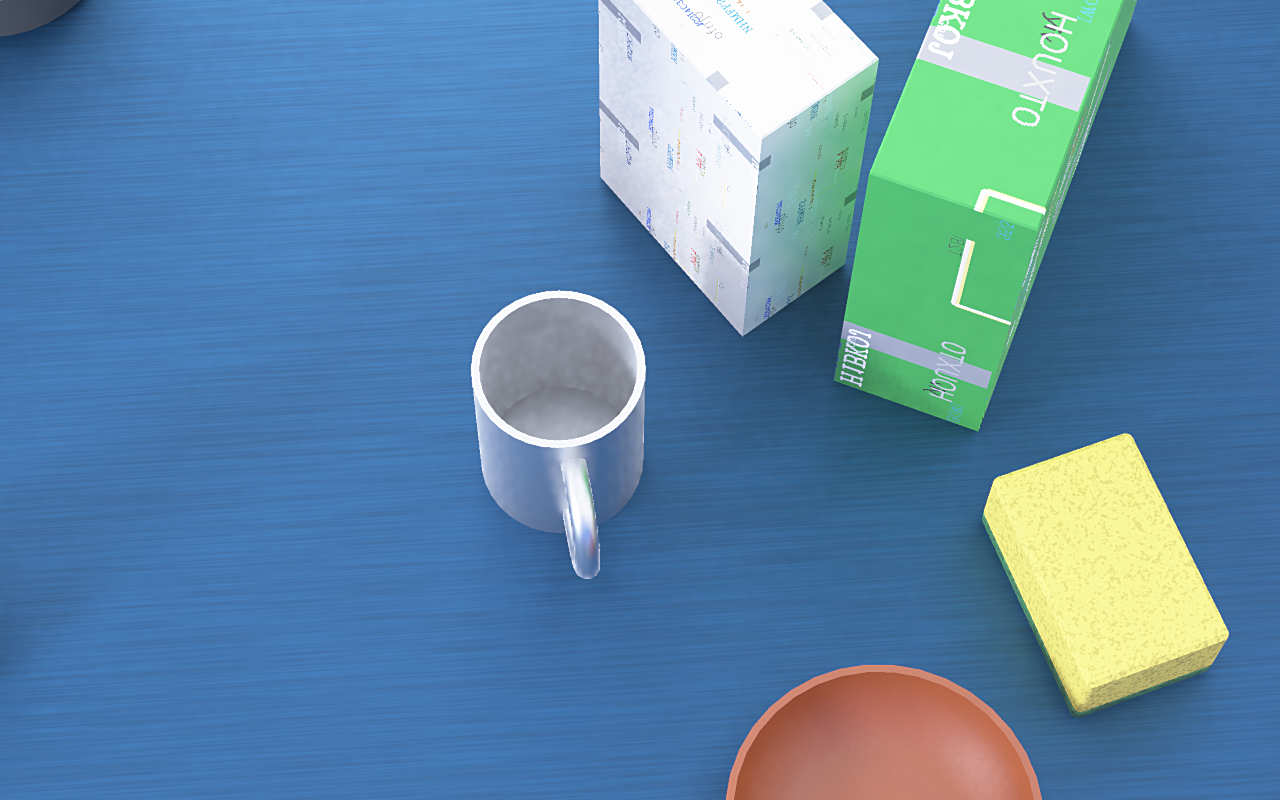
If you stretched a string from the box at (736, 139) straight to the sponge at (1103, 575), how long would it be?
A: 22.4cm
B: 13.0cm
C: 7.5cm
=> A: 22.4cm
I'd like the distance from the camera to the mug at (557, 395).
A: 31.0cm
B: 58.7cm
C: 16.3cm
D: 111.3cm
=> D: 111.3cm
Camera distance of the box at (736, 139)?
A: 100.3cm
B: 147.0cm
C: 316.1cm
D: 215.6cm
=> A: 100.3cm
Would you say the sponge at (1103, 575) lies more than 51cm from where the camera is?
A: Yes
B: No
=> A: Yes
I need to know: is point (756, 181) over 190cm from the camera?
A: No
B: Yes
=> A: No
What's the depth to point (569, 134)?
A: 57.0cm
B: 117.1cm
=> B: 117.1cm
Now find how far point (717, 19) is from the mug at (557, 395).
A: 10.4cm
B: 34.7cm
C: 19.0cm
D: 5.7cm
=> C: 19.0cm
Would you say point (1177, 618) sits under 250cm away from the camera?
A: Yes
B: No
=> A: Yes
